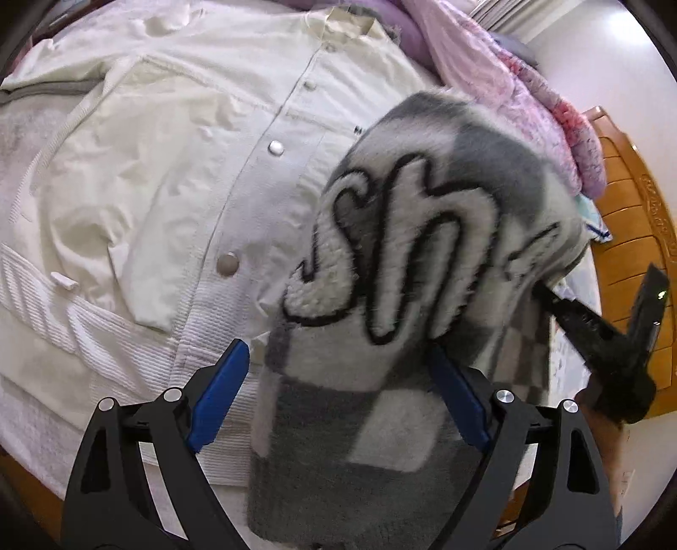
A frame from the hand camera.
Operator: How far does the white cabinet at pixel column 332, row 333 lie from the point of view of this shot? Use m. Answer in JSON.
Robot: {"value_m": null}
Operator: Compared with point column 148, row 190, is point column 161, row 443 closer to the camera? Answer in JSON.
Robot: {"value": true}
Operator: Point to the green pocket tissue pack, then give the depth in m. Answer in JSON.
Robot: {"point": null, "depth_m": null}
